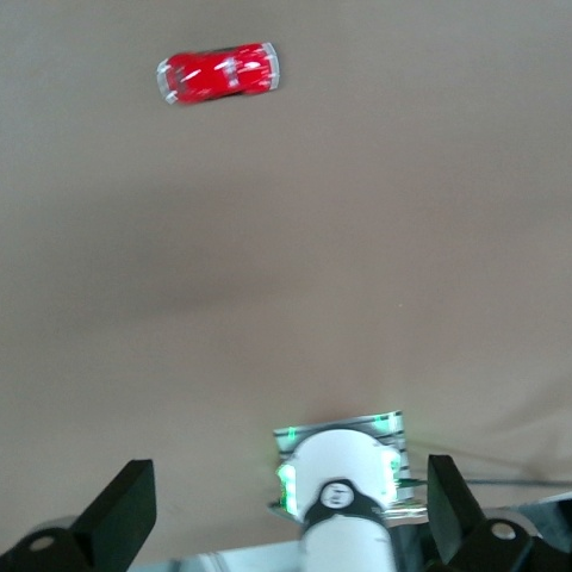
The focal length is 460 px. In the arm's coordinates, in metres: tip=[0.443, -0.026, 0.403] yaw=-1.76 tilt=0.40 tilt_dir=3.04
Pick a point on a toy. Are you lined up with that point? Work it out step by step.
Toy: pixel (243, 70)
Where the gripper would land: (299, 179)
Gap right in the picture ≈ -0.050 m
Gap up in the picture ≈ 0.114 m
Picture right, in the arm's axes = (cos(yaw), sin(yaw)) = (cos(-1.76), sin(-1.76)) = (-0.188, -0.982)
Picture up, in the arm's axes = (-sin(yaw), cos(yaw)) = (0.982, -0.188)
Move = gap right × picture right + gap up × picture up = -0.050 × (-0.188, -0.982) + 0.114 × (0.982, -0.188) = (0.121, 0.028) m
New position = tip + move = (0.443, -0.026) + (0.121, 0.028) = (0.564, 0.002) m
Length of the move = √(0.121² + 0.028²) = 0.124 m
Lined up (within 0.02 m)? 0.124 ≥ 0.02, so no
